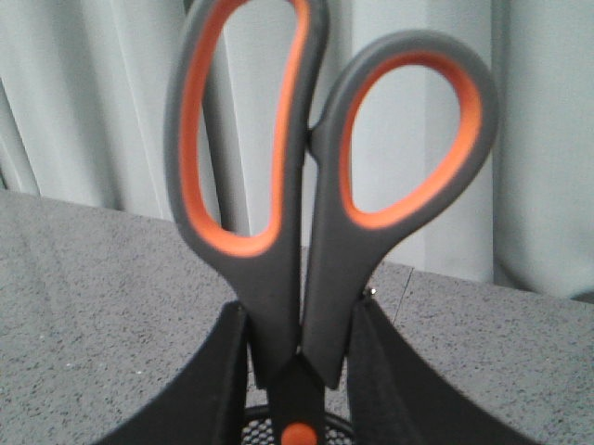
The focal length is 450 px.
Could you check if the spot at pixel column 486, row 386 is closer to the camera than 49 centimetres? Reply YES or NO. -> YES.
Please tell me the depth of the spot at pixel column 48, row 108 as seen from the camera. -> ~52.7 centimetres.
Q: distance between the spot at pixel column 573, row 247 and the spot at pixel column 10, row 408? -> ~45.7 centimetres.
